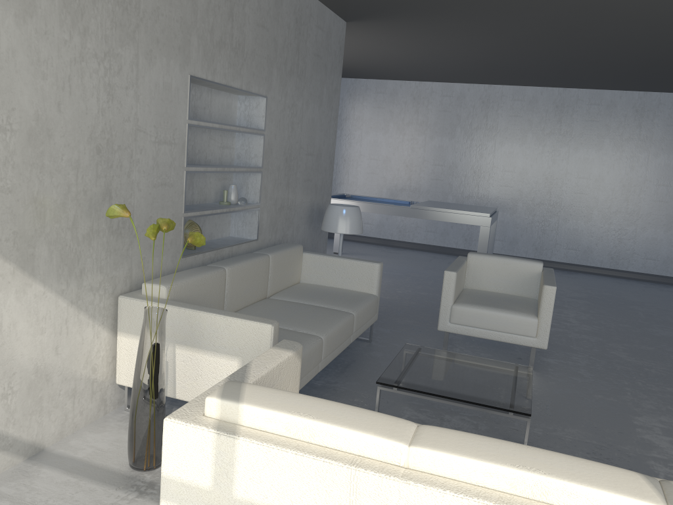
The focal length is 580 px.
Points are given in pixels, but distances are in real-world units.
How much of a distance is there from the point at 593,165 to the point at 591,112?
72 centimetres

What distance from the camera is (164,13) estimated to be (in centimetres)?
281

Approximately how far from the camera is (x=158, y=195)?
9.70 feet

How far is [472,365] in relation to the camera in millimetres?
3400

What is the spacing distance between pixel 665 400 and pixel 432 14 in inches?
129

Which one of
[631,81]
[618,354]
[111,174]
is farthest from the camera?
[631,81]

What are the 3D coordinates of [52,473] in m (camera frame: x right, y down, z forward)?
(-1.12, 0.87, 2.29)

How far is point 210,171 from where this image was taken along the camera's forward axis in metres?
3.39

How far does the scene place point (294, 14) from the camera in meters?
4.17

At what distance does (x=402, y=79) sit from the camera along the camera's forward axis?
8587mm

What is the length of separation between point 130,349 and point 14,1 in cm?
151

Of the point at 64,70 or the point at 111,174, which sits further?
the point at 111,174

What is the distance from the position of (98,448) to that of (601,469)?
6.64 ft

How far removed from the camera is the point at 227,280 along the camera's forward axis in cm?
329

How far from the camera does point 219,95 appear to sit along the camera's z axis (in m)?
3.78

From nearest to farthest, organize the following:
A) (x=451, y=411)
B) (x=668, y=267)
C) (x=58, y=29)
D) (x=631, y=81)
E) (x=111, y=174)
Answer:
1. (x=58, y=29)
2. (x=111, y=174)
3. (x=451, y=411)
4. (x=631, y=81)
5. (x=668, y=267)

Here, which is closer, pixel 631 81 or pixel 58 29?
pixel 58 29

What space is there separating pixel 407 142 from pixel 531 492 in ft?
25.5

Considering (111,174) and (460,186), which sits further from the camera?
(460,186)

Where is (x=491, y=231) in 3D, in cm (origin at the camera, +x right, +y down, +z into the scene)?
(193, -27, 724)

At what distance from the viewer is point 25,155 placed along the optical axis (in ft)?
7.10

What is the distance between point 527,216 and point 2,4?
24.4ft

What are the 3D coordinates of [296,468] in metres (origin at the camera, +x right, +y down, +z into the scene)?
(-0.10, 0.54, 1.45)
